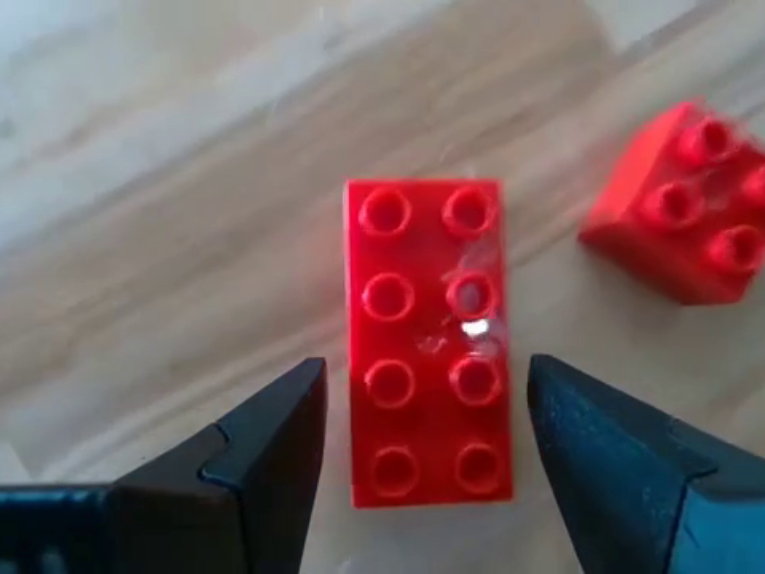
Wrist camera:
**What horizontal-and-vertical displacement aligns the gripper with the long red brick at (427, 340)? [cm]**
0.2 centimeters left / 1.0 centimeters up

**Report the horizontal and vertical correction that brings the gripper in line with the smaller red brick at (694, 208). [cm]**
5.3 centimeters right / 3.4 centimeters up

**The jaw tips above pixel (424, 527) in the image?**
yes

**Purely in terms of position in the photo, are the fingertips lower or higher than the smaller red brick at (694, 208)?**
lower

